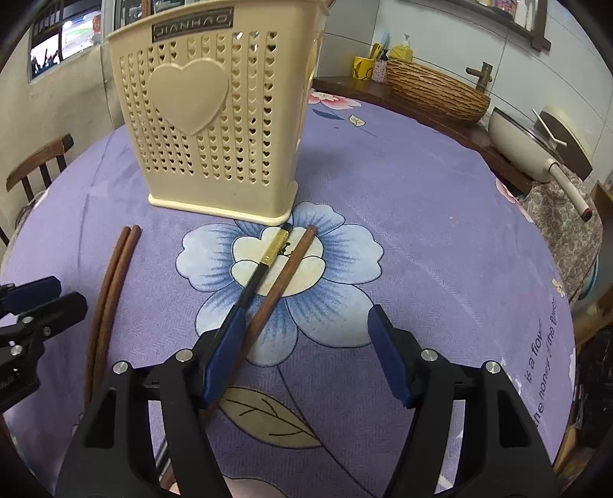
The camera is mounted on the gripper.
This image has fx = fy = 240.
(1) please estimate depth for the brown chopstick @ <283, 275>
In cm, please. Roughly is fine.
Solution: 15
(2) Is the woven basket @ <433, 92> at less than 20 cm from the camera? Write 1 for yes and 0 for no.
Solution: 0
(3) Compare the point at <229, 316> with the point at <312, 291>: which one is closer to the camera?
Solution: point at <229, 316>
(4) Camera-to-point at <439, 343> range in cm? Roughly is fine.
Solution: 12
(5) which of the point at <235, 76> and the point at <339, 298> does the camera see from farther away
Solution: point at <339, 298>
(6) How far does the camera sit from the point at <191, 250> in cm? Roughly is fine.
Solution: 15
(7) Depth to the point at <168, 276>, please. In cm, please. Roughly is fine.
Solution: 14
(8) So how far is the woven basket @ <433, 92> from the point at <235, 76> in cm? Roughly is fine.
Solution: 66
